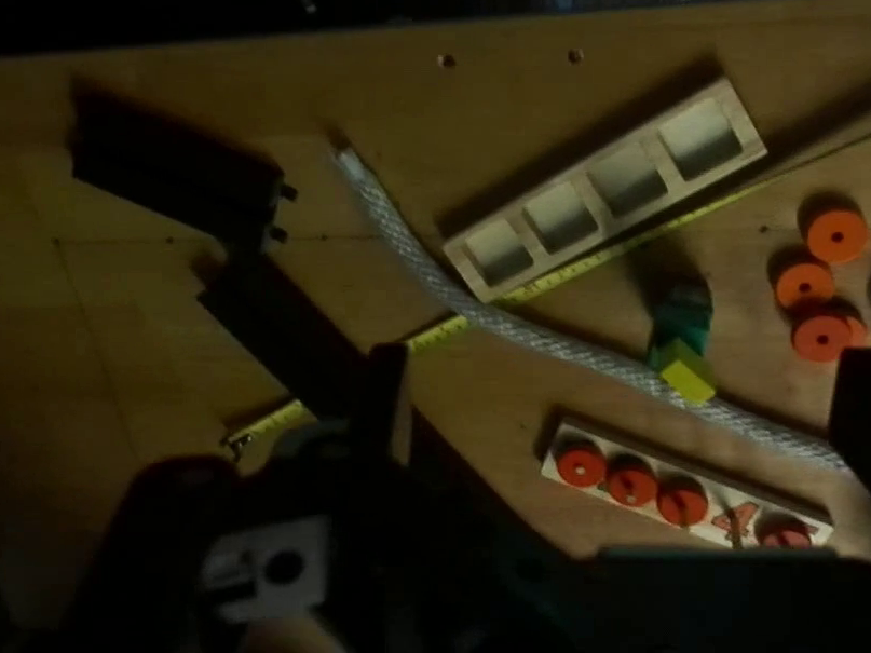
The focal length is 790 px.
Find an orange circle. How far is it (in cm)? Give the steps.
Location: (834, 235)
Opposite edges: (837, 209), (837, 262)
Size in pixels = 262 - 209 = 53 px
Physical size ≈ 3.4 cm
Distance from the camera = focal length × physical size / size in pixels = 790 × 3.4 / 53 = 50.7 cm
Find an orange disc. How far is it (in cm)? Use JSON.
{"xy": [820, 338], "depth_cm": 51.9}
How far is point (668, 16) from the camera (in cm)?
47.0
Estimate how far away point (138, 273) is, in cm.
63.7
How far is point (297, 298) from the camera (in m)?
0.608
